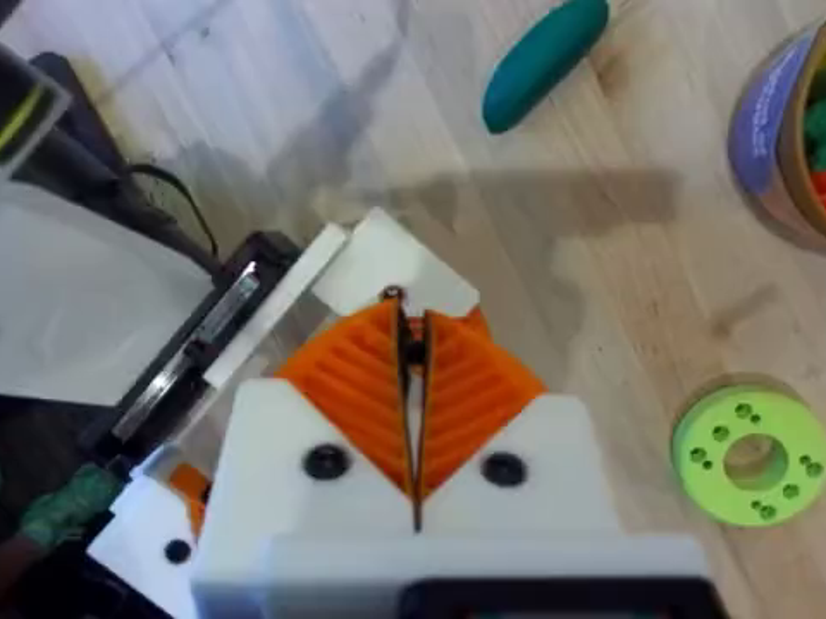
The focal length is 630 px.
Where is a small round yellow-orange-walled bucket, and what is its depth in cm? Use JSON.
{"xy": [811, 147], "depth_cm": 30.0}
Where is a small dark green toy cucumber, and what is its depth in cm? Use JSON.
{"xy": [546, 64], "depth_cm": 34.6}
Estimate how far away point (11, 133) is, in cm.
13.7
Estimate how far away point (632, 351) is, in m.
0.398
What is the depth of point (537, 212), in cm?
38.9
